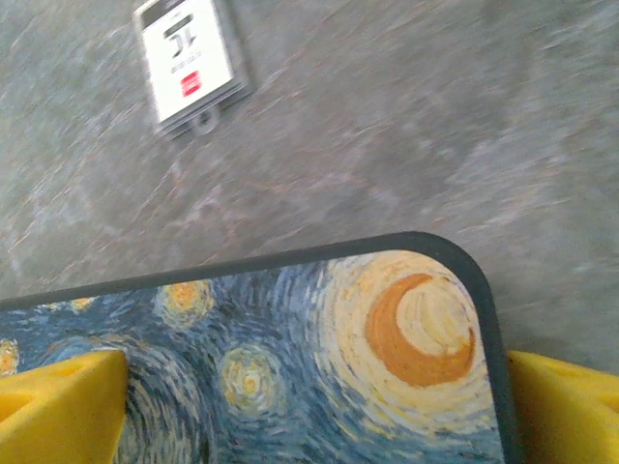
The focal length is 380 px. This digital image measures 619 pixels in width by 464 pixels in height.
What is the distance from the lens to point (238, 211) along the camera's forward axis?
18.0cm

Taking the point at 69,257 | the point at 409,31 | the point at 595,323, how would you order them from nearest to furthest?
the point at 595,323
the point at 409,31
the point at 69,257

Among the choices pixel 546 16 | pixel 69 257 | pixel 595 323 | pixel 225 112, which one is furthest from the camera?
pixel 69 257

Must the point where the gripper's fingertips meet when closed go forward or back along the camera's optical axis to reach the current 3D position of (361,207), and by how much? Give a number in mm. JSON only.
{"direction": "forward", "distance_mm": 63}

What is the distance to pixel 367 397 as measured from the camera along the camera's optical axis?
0.233 feet

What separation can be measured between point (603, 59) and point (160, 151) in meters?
0.203

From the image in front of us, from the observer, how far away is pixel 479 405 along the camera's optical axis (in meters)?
0.065

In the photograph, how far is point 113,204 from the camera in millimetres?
215

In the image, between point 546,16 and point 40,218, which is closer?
point 546,16

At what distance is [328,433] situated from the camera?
73 mm

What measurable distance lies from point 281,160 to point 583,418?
0.143 meters

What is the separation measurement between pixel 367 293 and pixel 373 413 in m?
0.022

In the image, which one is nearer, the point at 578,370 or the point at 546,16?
the point at 578,370

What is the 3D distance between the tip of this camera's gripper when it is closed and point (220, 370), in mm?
24

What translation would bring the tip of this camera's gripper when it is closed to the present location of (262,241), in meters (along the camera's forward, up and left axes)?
(0.078, 0.030, 0.023)

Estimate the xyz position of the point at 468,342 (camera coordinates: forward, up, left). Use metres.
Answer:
(0.067, -0.020, -0.027)

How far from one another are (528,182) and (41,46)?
0.335 m

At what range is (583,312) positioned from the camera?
0.120m

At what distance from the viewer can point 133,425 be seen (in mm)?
87

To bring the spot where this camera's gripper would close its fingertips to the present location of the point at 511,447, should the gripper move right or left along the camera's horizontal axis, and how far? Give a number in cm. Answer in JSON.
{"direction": "right", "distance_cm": 3.3}

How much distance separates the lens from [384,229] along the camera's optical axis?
0.496 ft

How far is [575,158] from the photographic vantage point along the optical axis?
0.129 metres

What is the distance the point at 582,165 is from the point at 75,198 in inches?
10.16

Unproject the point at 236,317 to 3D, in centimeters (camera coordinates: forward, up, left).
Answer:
(8.2, -1.9, 1.7)

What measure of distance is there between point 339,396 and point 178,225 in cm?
14.5

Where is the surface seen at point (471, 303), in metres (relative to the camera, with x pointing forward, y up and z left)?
(0.067, -0.013, -0.028)
